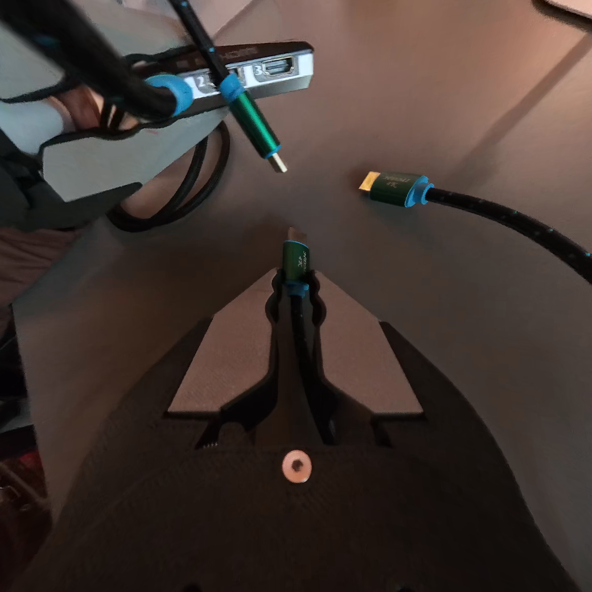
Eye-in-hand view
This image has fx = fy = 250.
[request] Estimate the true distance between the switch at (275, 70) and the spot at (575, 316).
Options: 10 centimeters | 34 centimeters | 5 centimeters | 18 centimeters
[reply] 18 centimeters
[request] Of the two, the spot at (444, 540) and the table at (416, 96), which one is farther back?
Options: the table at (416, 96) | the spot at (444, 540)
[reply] the table at (416, 96)
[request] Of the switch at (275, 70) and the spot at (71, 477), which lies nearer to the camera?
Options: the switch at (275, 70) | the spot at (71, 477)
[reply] the switch at (275, 70)
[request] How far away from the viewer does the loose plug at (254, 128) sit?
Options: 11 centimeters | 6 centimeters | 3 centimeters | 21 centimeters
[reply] 11 centimeters
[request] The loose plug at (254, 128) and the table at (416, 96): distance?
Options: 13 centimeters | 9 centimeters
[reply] 13 centimeters
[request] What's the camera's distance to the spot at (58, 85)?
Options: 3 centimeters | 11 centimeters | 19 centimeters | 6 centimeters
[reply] 11 centimeters
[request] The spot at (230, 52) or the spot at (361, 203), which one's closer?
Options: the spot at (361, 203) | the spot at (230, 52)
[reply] the spot at (230, 52)
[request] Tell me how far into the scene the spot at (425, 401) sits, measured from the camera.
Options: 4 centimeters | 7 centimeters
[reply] 7 centimeters
